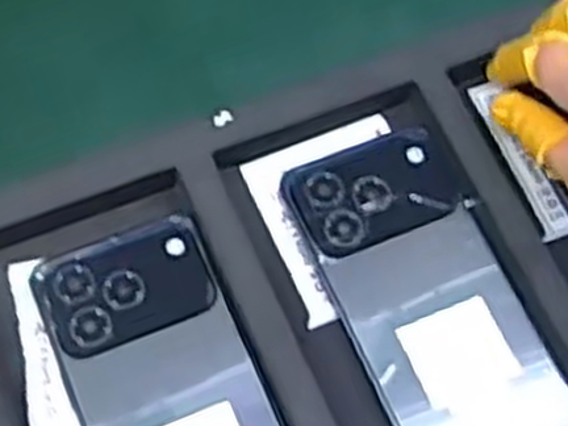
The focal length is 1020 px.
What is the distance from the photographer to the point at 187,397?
0.41 m

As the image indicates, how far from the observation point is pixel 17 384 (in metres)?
0.41

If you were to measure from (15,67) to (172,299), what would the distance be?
0.16 m

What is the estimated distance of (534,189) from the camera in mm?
465

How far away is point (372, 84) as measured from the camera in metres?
0.46

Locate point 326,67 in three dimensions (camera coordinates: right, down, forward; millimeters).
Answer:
(20, -67, 473)

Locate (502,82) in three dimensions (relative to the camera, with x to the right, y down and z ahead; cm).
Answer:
(10.0, -6.0, 47.1)

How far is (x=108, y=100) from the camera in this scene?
490mm

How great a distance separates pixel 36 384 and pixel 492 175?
21.4 cm

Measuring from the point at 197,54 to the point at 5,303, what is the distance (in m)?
0.16

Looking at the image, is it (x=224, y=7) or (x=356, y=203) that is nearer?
(x=356, y=203)

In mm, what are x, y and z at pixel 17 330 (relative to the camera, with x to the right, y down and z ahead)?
(-112, 49, 421)

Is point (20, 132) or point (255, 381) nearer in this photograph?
point (255, 381)

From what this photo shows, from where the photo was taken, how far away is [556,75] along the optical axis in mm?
418

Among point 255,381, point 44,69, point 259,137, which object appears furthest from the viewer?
point 44,69

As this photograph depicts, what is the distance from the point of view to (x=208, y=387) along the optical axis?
40.7 centimetres

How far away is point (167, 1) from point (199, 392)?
216mm

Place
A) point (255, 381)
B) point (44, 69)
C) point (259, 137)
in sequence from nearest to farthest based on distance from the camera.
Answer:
point (255, 381) < point (259, 137) < point (44, 69)

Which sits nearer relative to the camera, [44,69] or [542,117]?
[542,117]

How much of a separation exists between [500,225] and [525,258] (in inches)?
0.69

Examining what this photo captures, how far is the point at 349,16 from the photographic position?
1.623 feet

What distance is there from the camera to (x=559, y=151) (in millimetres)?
429

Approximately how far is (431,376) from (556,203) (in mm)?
104
